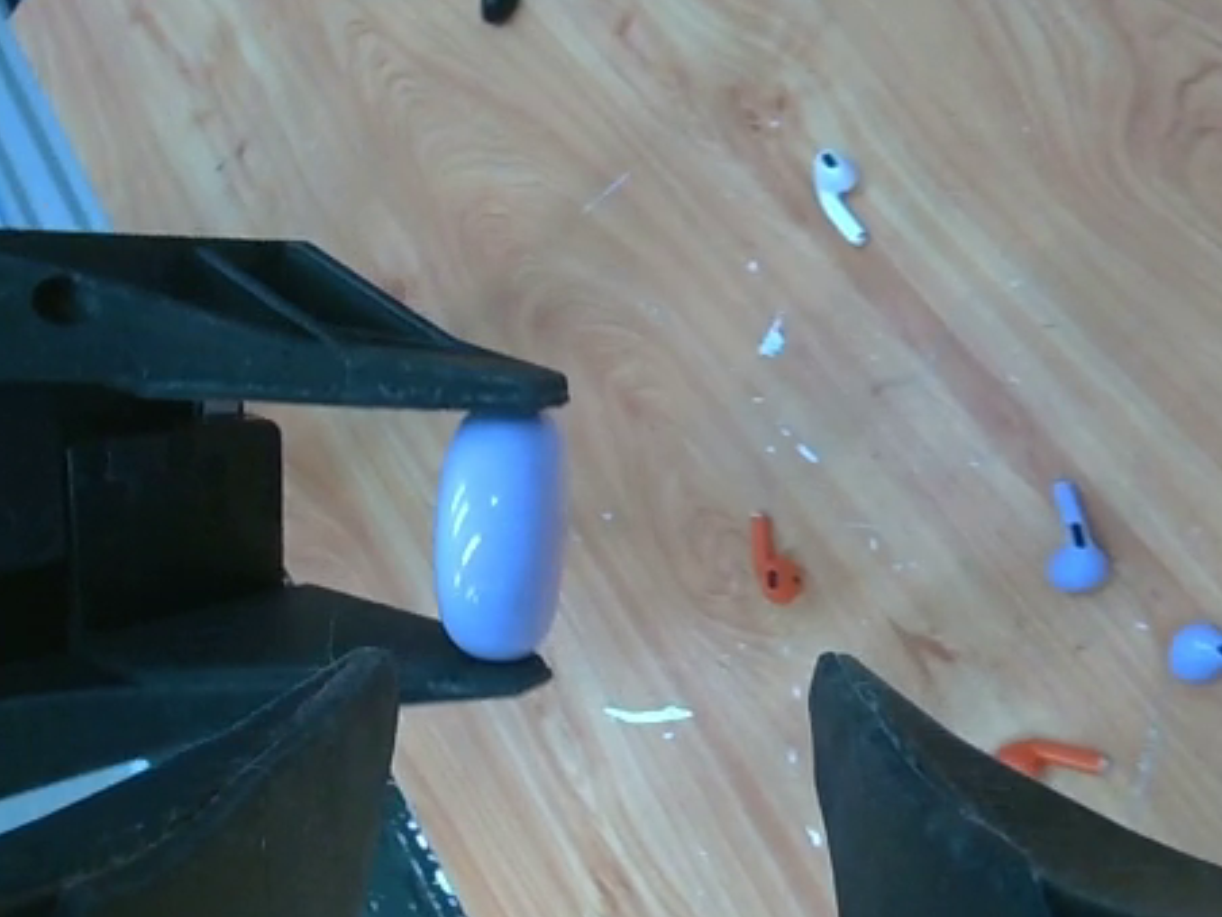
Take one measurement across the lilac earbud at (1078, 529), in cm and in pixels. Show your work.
Real size ≈ 3.0 cm
Edges: (1078, 490), (1078, 591)
Size in pixels = 591 - 490 = 101 px
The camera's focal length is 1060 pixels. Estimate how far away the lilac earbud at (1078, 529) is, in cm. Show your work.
Distance from the camera = focal length × real size / size in pixels = 1060 × 3.0 / 101 = 31.5 cm
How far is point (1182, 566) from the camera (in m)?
0.298
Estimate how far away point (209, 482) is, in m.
0.220
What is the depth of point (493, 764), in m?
0.402
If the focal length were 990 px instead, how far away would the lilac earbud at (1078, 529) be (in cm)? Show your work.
Distance from the camera = focal length × real size / size in pixels = 990 × 3.0 / 101 = 29.4 cm
